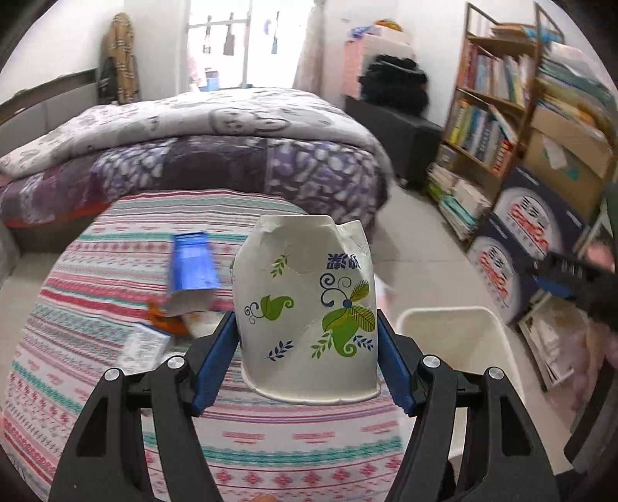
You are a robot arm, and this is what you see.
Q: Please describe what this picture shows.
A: A two-fingered gripper holds a white item with a green and blue floral design above a striped, patterned cloth in a bedroom with a bed, a window and stacked boxes.
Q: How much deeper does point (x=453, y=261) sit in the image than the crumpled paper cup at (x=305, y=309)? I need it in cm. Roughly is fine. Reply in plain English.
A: Around 73 cm deeper.
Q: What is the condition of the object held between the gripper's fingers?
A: It is squashed and misshapen.
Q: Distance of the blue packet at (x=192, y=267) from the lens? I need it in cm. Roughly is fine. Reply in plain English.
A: It's about 27 cm away.
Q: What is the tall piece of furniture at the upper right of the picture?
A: A bookshelf filled with books.
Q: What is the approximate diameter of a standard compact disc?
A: A standard compact disc is approximately 12 centimetres in diameter.
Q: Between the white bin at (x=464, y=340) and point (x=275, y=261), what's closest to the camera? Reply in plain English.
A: Point (x=275, y=261), by the look of it.
